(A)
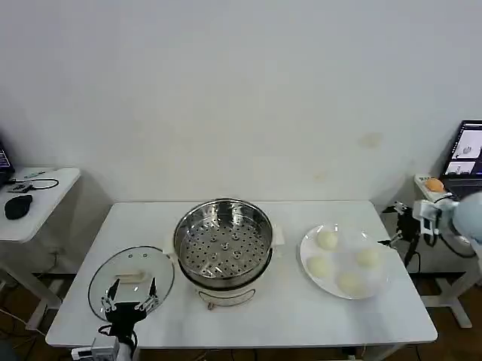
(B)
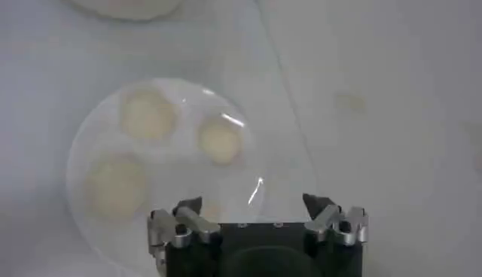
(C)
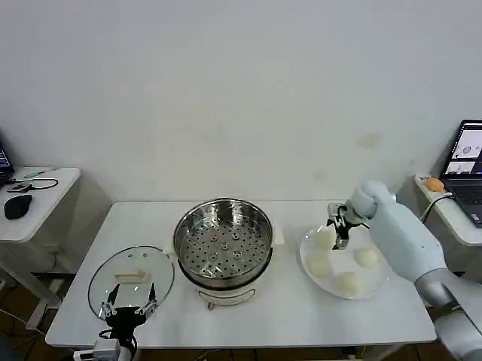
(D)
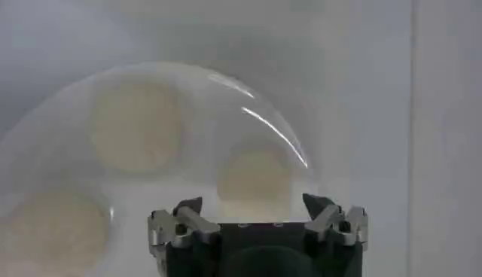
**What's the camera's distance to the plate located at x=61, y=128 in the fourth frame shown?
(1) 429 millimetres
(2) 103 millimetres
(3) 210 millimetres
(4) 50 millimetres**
3

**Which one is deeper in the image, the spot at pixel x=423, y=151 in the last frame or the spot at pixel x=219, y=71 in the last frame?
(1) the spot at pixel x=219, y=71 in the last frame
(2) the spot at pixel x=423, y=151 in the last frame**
2

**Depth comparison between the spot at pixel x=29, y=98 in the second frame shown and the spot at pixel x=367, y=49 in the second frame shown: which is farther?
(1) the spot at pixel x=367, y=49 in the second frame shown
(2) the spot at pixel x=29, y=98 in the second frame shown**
1

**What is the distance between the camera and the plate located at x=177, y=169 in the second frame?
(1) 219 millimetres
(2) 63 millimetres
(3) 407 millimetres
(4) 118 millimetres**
3

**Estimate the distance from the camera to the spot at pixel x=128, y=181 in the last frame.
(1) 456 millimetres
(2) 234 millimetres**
2

